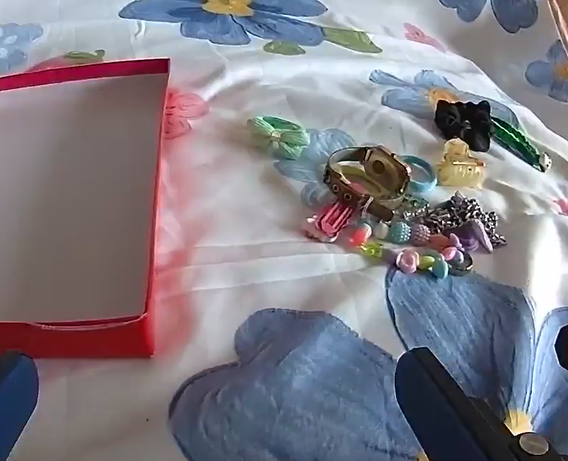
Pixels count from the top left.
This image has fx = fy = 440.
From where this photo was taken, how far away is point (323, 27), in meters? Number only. 0.543
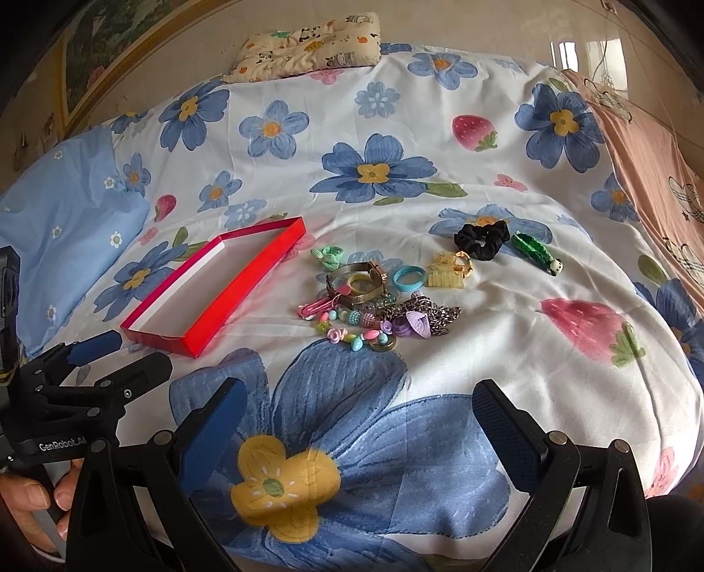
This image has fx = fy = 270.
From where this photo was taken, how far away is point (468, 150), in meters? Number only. 0.544
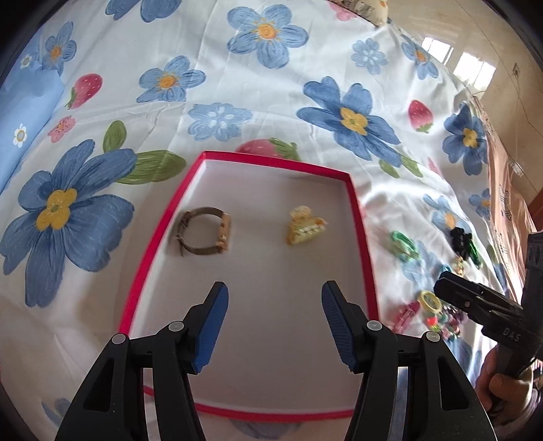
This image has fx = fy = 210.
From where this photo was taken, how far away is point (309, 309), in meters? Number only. 0.185
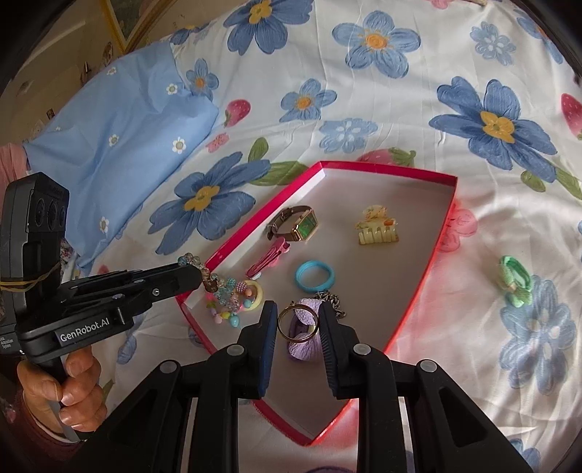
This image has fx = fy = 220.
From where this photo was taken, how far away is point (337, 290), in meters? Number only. 0.195
